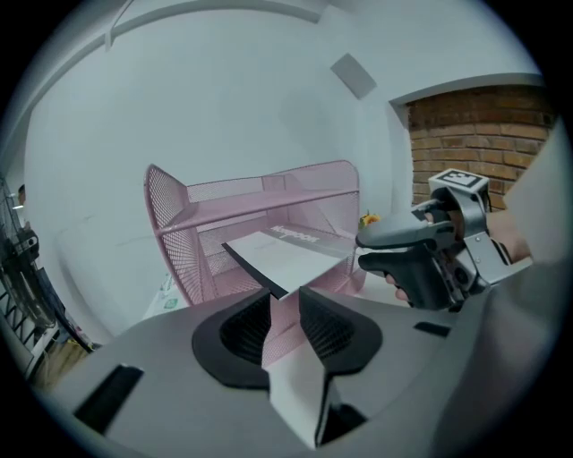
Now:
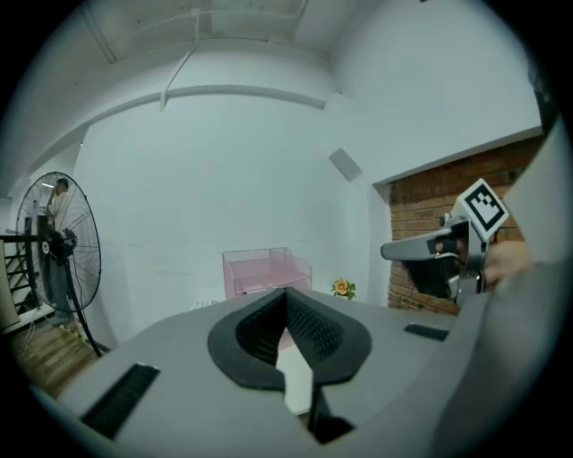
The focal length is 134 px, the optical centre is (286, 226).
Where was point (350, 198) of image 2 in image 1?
[361, 118]
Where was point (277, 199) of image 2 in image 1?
[265, 110]
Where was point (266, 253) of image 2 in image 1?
[257, 184]
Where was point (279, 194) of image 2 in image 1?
[268, 103]
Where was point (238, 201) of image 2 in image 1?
[208, 117]
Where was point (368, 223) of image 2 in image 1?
[388, 146]
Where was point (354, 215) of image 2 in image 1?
[368, 138]
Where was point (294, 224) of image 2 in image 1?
[293, 145]
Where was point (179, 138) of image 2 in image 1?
out of view
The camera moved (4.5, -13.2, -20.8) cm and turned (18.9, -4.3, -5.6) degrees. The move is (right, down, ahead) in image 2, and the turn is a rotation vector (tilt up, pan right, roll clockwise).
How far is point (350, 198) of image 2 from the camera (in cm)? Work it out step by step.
Match in image 1: (361, 118)
Lens distortion: too large to triangulate
Depth by eye ≈ 87.4 cm
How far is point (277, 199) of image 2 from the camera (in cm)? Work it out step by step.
Match in image 1: (265, 110)
Lens distortion: too large to triangulate
Depth by eye ≈ 74.2 cm
